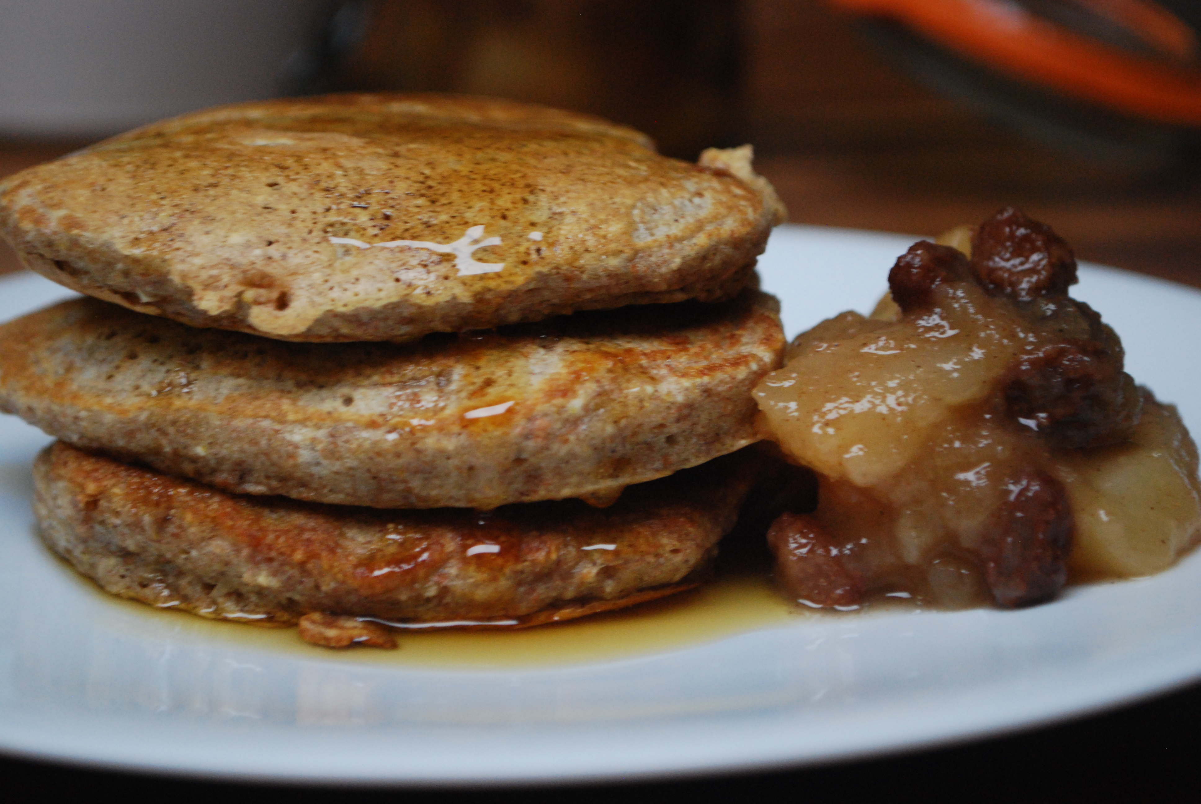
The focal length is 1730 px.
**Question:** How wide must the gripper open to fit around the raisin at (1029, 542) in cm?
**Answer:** 1.1 cm

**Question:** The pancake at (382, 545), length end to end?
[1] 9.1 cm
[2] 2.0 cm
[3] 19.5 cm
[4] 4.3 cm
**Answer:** [1] 9.1 cm

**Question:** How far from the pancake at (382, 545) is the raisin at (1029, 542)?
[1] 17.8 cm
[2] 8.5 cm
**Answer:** [2] 8.5 cm

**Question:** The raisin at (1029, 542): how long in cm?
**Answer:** 1.8 cm

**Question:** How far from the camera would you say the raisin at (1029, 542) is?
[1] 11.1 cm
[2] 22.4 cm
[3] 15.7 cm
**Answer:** [2] 22.4 cm

